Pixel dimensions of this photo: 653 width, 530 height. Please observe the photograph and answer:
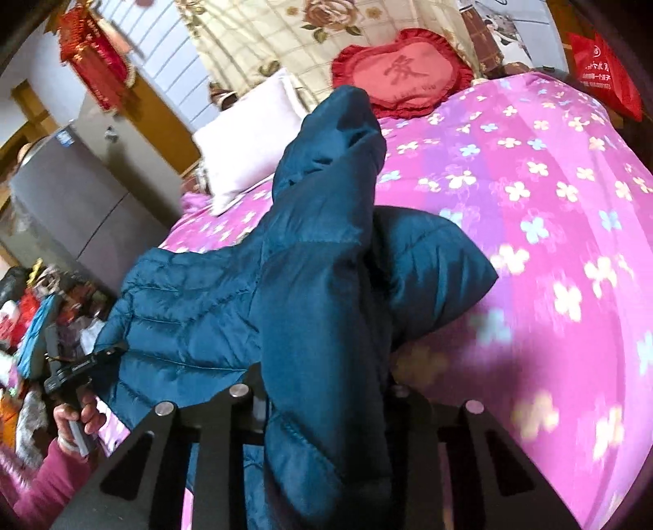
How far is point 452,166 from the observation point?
12.41 inches

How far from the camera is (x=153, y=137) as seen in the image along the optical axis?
1.056m

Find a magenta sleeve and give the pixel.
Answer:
[45, 486]

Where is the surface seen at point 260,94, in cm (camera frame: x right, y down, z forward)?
(-17.4, -59.1, 63.0)

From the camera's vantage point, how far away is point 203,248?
0.623 m

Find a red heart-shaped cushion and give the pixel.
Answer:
(402, 70)

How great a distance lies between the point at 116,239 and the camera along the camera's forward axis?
3.566ft

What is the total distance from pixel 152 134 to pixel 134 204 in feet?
1.441

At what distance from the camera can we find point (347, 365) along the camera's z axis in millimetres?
67

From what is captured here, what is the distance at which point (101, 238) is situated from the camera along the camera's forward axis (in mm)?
999

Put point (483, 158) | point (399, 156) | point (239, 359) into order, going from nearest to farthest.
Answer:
1. point (239, 359)
2. point (483, 158)
3. point (399, 156)

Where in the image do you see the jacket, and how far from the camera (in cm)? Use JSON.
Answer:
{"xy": [195, 301], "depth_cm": 22.5}

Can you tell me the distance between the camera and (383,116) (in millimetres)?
621

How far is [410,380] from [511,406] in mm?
94

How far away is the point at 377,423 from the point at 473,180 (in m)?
0.346

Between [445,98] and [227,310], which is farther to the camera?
[445,98]

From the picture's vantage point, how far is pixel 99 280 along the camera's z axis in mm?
992

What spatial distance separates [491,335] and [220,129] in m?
0.893

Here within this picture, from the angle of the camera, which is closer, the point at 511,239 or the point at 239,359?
the point at 239,359

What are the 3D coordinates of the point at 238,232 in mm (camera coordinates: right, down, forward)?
(-173, -104, 545)
